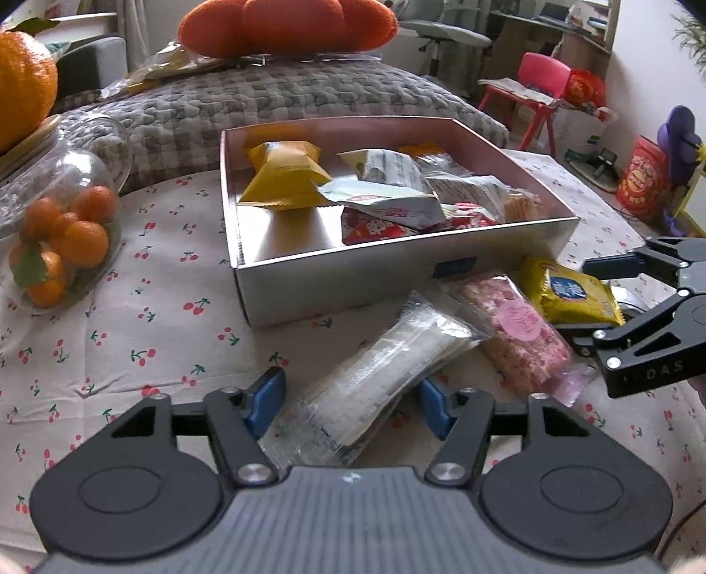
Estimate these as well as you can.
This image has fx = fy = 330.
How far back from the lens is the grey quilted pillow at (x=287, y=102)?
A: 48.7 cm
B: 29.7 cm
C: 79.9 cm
B
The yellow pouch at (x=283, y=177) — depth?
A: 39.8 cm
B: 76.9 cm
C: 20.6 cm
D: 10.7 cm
C
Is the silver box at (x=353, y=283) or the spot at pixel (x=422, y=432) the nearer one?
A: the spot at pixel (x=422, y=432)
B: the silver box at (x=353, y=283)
A
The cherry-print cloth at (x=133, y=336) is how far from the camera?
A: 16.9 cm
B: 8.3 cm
A
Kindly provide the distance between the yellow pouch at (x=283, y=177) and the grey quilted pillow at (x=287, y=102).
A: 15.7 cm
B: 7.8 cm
A
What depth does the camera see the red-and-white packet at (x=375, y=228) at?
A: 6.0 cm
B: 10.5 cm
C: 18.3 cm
C
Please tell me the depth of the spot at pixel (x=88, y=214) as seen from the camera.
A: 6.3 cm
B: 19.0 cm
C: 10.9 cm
B
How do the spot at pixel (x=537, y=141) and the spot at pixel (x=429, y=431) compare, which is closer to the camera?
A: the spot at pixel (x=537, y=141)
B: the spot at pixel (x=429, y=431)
B
